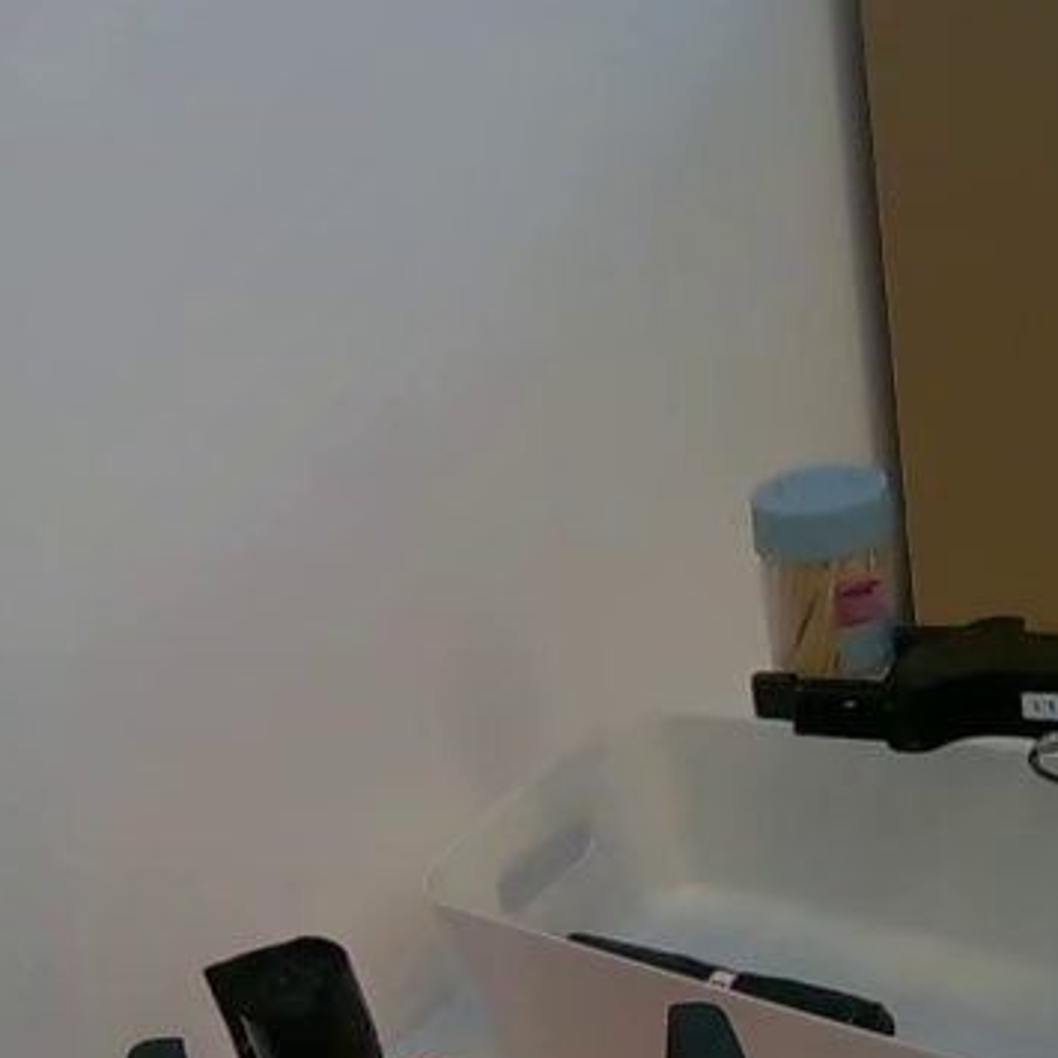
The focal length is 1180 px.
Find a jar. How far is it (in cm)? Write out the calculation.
Pixel: (824, 520)
Opposite edges: (824, 466), (824, 675)
Size in pixels = 675 - 466 = 209 px
Physical size ≈ 8.1 cm
Depth = focal length · physical size / size in pixels = 1180 · 8.1 / 209 = 45.7 cm
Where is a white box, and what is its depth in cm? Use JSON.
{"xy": [1041, 937], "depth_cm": 55.1}
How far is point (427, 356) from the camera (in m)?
0.593
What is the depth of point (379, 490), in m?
0.582
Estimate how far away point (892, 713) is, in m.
0.428
